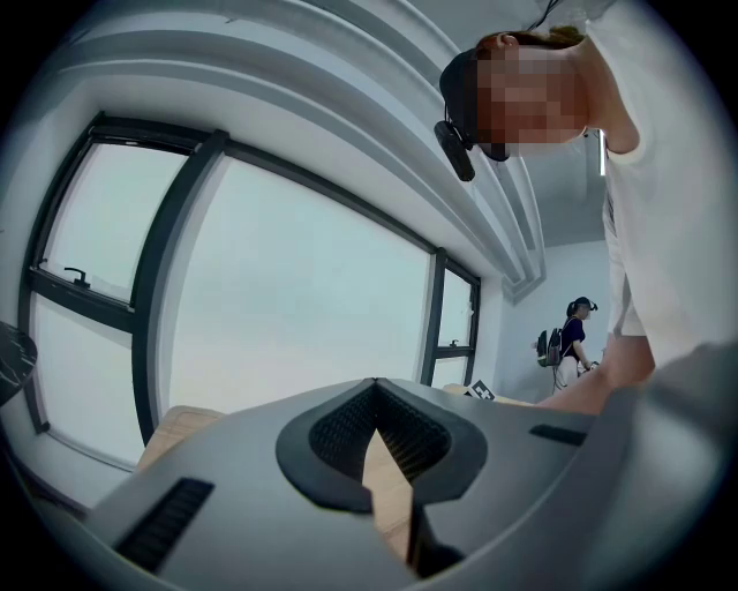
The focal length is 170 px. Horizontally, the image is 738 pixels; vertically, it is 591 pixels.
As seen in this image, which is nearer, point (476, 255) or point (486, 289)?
point (476, 255)

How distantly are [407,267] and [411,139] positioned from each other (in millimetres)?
863

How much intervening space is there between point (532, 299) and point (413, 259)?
91.92 inches

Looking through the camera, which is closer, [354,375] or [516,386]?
[354,375]

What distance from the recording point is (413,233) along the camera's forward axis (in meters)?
1.278

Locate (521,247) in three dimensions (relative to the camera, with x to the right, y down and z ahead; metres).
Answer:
(1.573, -0.476, 1.444)

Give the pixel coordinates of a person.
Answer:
(572, 336)

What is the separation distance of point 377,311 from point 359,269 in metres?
0.296

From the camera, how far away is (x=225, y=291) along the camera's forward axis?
0.642 meters

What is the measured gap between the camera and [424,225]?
1173 millimetres

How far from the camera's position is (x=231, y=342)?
643 mm

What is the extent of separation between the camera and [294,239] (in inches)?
33.20

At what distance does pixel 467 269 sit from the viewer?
1811mm

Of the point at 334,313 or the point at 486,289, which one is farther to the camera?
the point at 486,289

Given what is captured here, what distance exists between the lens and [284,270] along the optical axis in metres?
0.807

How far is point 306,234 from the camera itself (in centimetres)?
87.9

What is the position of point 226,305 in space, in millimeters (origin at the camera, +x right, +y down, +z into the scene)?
(-637, 53, 644)

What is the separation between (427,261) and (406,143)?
3.104 ft
